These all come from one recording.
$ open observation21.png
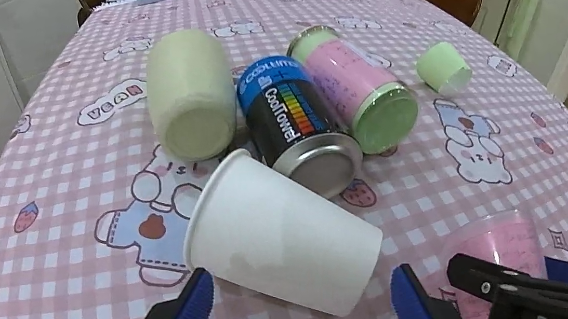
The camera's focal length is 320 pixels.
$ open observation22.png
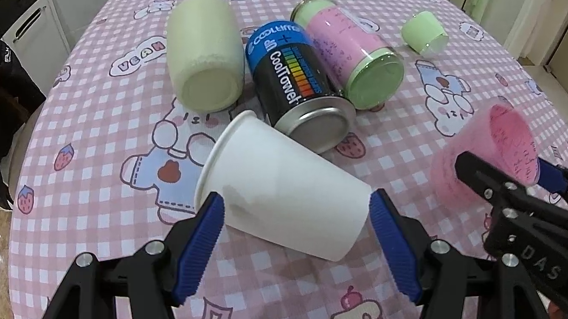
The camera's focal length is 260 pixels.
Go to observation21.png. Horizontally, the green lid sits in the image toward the right.
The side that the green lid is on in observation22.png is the right.
